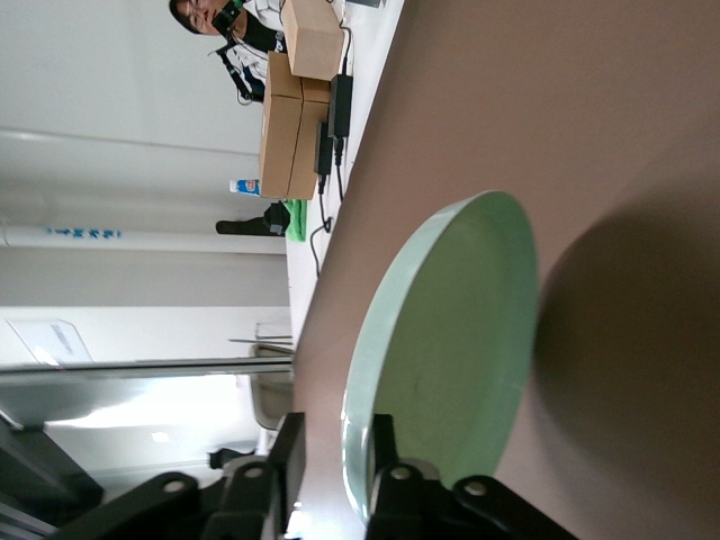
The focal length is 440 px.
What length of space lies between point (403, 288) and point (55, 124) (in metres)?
3.262

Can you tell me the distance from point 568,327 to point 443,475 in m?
0.114

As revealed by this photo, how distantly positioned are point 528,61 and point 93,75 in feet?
9.671

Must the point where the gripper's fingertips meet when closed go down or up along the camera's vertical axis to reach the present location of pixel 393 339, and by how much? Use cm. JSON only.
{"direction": "up", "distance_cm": 3.9}

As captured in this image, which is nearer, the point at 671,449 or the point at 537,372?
the point at 671,449

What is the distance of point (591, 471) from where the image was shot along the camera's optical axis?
0.238 metres

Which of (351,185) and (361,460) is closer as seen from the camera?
(361,460)

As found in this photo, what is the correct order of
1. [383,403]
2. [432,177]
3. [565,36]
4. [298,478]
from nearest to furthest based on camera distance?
1. [298,478]
2. [383,403]
3. [565,36]
4. [432,177]

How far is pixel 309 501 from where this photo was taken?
102.8 cm

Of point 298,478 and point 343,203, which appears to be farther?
point 343,203

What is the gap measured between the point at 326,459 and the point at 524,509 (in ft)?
2.738

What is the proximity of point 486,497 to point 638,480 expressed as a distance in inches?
6.07

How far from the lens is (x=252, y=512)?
0.095m

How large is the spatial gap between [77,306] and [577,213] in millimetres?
3074

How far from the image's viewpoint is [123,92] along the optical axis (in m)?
2.588

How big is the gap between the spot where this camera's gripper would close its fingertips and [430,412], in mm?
56

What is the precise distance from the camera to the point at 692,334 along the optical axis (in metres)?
0.187

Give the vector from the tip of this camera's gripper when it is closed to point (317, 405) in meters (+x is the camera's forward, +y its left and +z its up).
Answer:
(0.787, 0.089, -0.223)

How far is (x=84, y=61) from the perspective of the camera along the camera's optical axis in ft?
8.038

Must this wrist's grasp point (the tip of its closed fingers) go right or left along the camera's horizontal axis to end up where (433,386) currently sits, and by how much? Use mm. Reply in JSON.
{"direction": "right", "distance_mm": 43}

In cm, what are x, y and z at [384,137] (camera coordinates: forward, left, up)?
(57.7, -2.7, 18.2)

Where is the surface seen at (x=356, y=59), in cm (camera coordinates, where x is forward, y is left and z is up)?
(72.2, 1.2, 35.9)

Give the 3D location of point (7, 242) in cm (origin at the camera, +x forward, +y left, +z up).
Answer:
(282.5, 232.8, 21.2)

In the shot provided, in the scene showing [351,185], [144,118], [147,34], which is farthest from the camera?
[144,118]

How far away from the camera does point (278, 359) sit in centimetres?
133.6

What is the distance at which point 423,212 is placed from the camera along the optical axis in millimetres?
456

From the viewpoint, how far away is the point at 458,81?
389 millimetres
